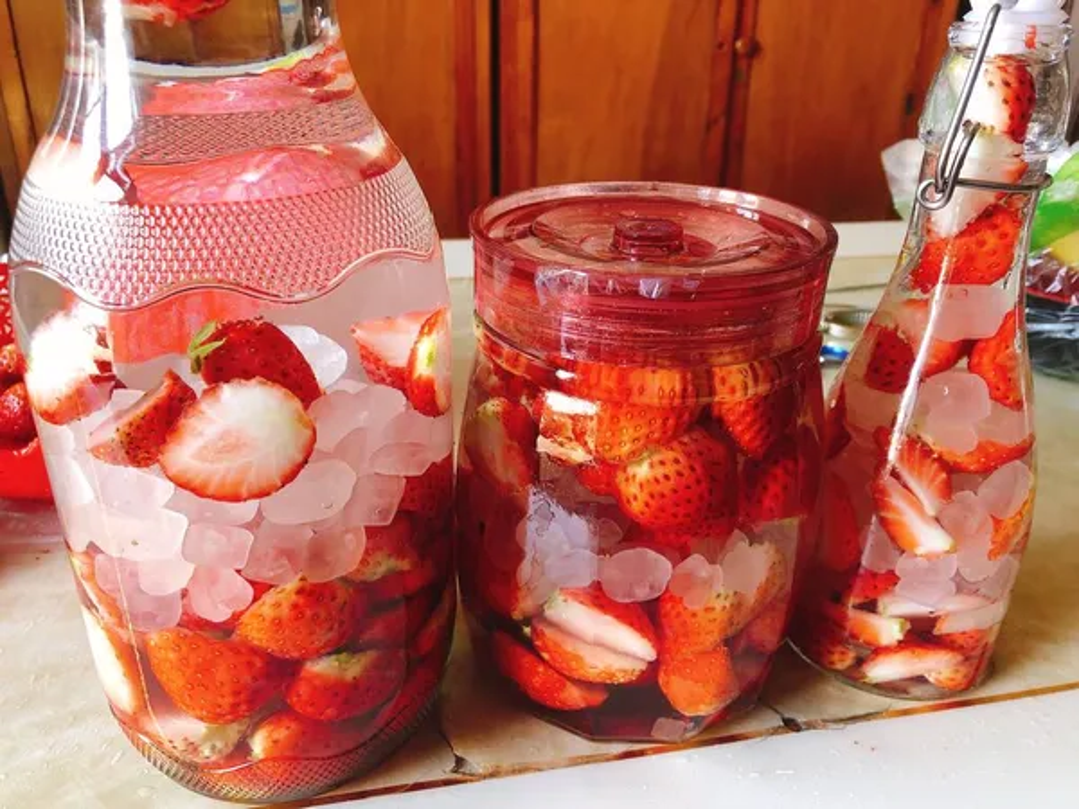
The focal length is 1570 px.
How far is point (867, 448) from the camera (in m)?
0.449
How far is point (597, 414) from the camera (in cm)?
40.4
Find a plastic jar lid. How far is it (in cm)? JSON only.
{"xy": [651, 274], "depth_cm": 38.8}
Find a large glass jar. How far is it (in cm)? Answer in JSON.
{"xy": [641, 448], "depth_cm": 40.3}
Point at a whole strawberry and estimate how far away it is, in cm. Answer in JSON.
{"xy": [213, 675], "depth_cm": 39.8}
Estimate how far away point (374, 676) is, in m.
0.419
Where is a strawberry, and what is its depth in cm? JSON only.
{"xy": [240, 441], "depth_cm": 37.7}
